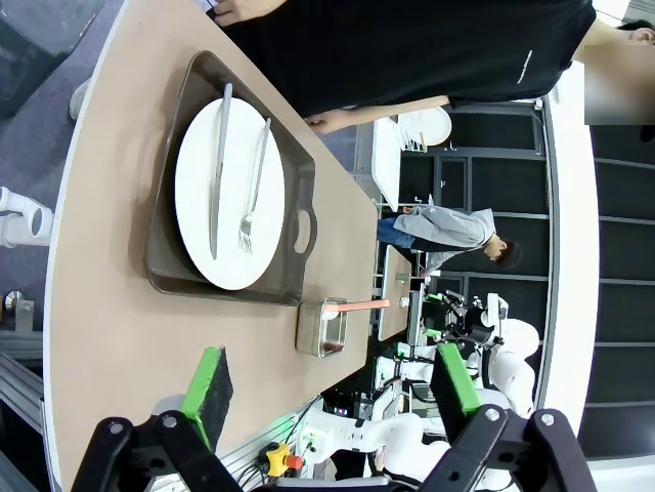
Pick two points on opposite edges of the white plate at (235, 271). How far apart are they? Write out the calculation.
Real span ≈ 23.8 cm
Edge pixels: (229, 110), (229, 289)
Span in the image = 289 - 110 = 179 px
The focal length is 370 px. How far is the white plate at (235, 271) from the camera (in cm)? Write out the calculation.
Depth = focal length · real span / span in the image = 370 · 23.8 / 179 = 49.2 cm
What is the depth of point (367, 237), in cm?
125.5
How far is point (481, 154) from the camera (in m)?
4.237
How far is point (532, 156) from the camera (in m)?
3.959
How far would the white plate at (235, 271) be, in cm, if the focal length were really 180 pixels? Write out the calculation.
Depth = focal length · real span / span in the image = 180 · 23.8 / 179 = 23.9 cm
